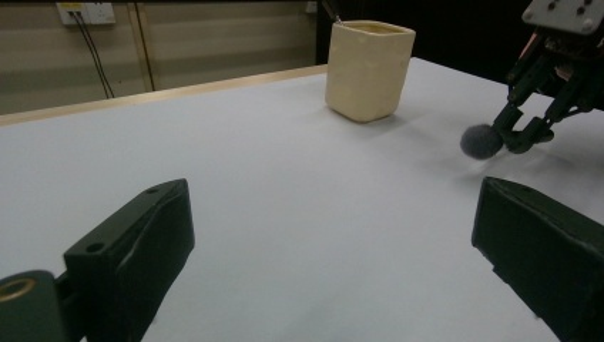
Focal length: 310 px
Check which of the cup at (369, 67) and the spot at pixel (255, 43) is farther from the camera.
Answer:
spot at pixel (255, 43)
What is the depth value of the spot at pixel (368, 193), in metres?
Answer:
0.281
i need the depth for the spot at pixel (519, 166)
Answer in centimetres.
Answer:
33.8
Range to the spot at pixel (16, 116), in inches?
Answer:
15.8
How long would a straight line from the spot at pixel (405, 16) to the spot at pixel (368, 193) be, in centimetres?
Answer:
119.6
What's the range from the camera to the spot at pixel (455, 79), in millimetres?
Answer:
589
